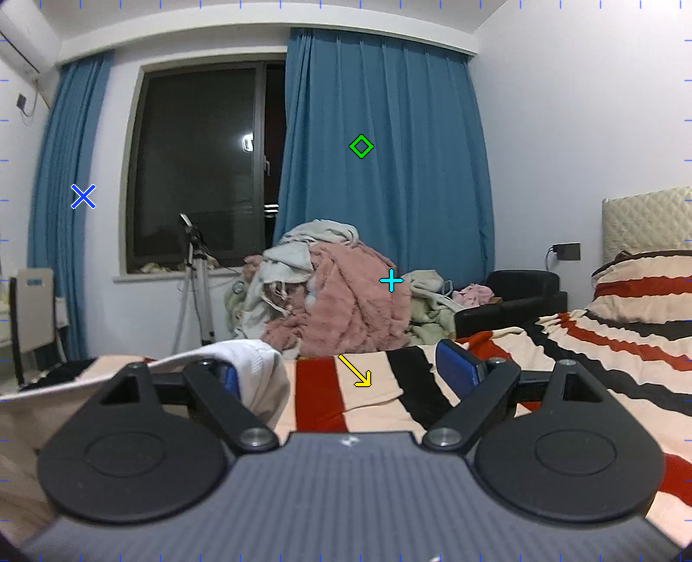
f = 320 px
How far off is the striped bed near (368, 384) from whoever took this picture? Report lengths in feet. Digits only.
2.0
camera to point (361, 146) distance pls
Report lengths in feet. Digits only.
6.1
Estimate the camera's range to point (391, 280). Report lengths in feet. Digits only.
4.6
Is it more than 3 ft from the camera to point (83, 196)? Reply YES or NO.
YES.
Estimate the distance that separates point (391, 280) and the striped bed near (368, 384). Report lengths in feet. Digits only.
2.7
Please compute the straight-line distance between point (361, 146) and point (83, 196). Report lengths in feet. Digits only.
6.0
